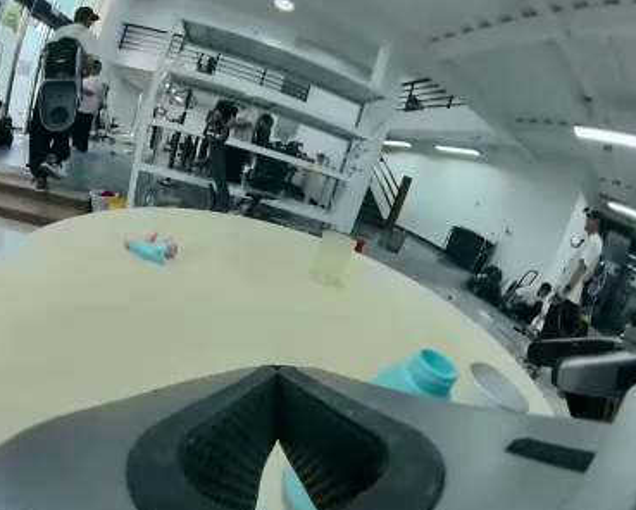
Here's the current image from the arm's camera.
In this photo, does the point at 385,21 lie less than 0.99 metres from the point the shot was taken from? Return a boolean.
false
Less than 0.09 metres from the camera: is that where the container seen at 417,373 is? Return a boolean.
false
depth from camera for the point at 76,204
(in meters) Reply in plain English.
The picture puts the point at 76,204 at a depth of 1.69 metres.
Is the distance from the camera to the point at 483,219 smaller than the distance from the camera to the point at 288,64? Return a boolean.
false
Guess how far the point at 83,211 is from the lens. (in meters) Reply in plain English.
Seen from the camera, the point at 83,211 lies at a depth of 1.73 metres.
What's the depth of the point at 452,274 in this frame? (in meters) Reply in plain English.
Measured from the camera, the point at 452,274 is 4.48 metres away.
